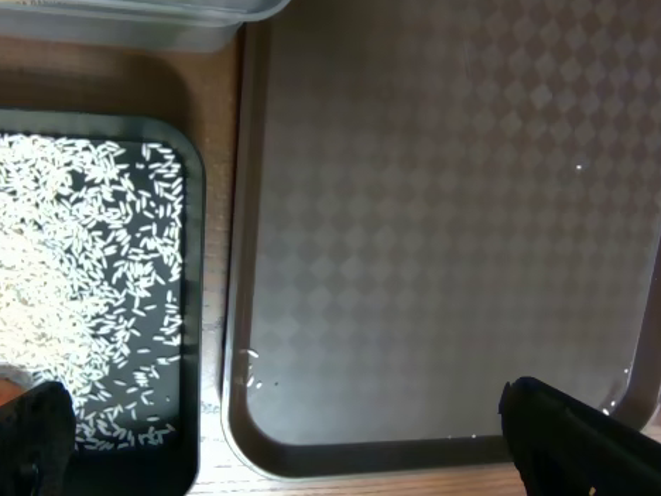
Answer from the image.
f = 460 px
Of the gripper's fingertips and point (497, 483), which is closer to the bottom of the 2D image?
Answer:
point (497, 483)
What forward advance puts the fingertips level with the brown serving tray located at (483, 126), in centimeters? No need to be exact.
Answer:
20 centimeters
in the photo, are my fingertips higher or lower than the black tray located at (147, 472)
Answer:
higher
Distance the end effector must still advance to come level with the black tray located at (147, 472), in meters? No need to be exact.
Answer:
0.10 meters
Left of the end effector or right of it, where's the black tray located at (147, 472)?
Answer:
left
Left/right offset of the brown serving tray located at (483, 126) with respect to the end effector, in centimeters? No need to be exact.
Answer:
right: 12 centimeters
